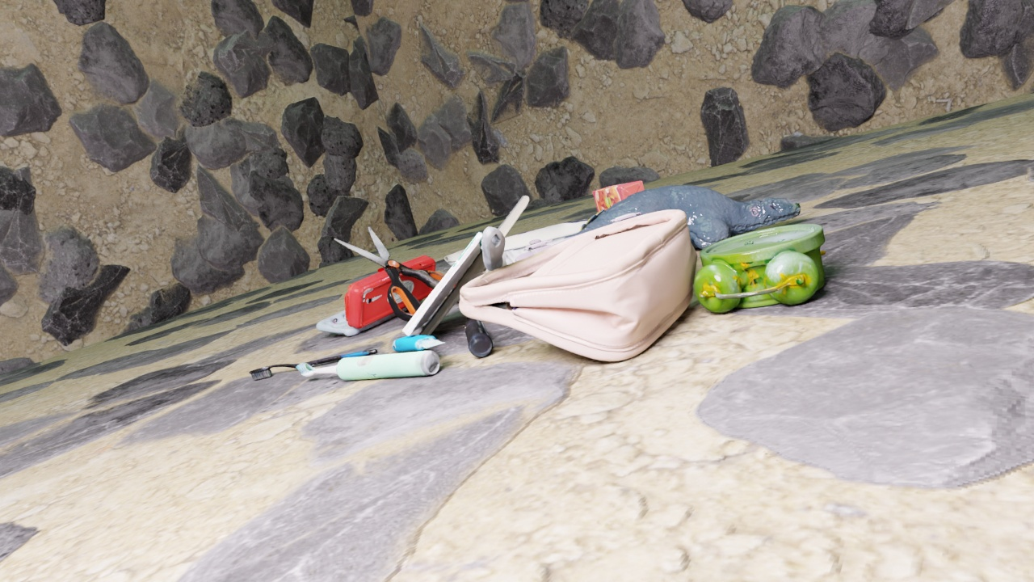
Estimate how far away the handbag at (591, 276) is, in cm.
73.9
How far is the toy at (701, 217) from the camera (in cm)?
106.7
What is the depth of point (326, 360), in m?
0.982
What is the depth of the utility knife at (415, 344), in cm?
84.2
